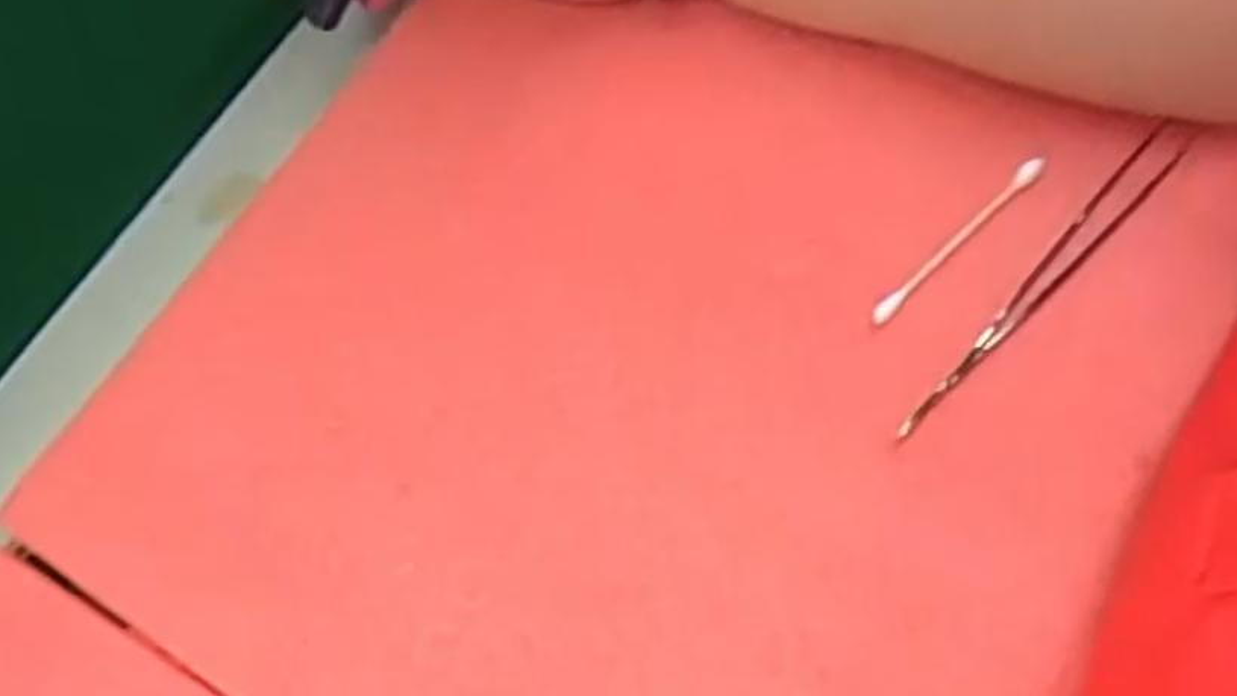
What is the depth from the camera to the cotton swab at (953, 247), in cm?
35.6
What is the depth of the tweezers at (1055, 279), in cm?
34.9
